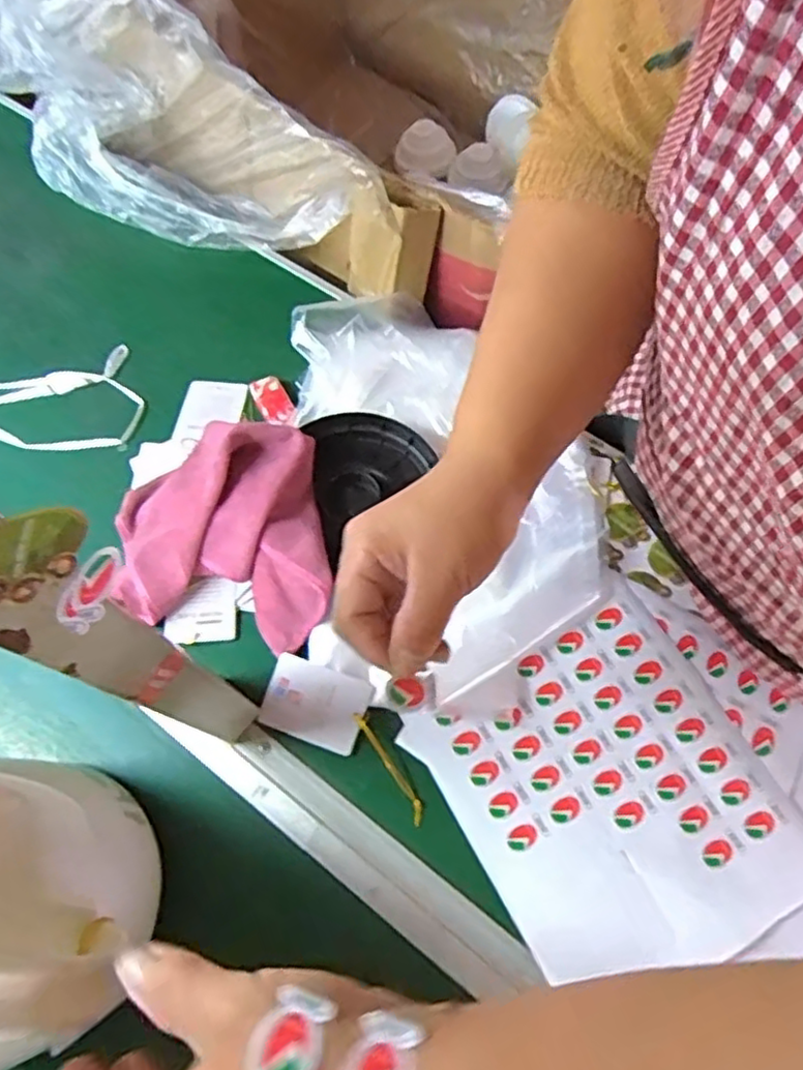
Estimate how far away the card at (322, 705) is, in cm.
47.6
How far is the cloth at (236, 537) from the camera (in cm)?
50.0
